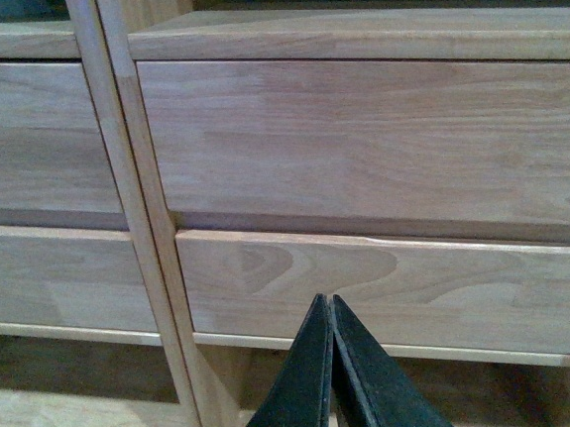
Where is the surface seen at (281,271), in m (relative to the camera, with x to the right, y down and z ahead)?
(-0.004, 0.060, 0.407)

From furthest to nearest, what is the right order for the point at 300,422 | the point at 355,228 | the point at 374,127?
the point at 355,228
the point at 374,127
the point at 300,422

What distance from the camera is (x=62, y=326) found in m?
0.494

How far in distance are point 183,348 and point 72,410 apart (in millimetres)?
512

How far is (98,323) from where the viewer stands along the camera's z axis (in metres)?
0.482

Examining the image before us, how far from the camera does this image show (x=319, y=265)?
0.397 m

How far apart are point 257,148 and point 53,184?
207mm

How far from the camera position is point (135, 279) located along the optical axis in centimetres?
43.4

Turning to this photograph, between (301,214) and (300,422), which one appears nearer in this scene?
(300,422)

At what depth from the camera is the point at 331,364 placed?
0.256ft

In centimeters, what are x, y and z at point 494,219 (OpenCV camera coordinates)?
(18.9, 0.5, 35.1)

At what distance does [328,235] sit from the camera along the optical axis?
0.392 m

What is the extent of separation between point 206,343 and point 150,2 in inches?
14.53

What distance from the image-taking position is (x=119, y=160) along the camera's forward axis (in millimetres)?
351

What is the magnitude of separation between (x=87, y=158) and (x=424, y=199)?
0.304 meters

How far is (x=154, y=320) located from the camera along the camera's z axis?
46.6 cm

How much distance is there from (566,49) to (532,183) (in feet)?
0.351

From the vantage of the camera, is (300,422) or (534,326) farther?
(534,326)

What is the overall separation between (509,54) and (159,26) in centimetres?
27.6

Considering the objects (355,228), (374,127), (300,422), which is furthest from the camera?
(355,228)

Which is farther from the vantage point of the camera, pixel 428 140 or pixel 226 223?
pixel 226 223

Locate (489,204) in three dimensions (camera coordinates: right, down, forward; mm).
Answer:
(180, -8, 343)

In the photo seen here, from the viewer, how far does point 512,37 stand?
26.9 centimetres
